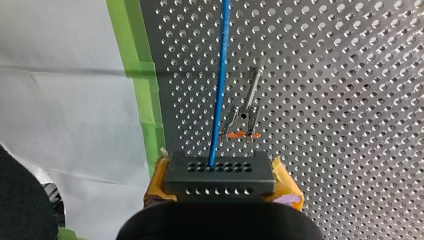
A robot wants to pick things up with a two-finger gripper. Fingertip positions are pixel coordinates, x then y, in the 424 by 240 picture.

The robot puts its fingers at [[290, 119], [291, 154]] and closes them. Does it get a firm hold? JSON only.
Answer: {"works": false, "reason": "misses"}

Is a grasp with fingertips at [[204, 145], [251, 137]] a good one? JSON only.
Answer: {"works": false, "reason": "misses"}

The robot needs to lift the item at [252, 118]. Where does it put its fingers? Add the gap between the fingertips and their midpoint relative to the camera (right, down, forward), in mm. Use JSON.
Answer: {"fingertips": [[236, 100], [248, 141]], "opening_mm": 50, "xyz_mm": [30, -7, 309]}

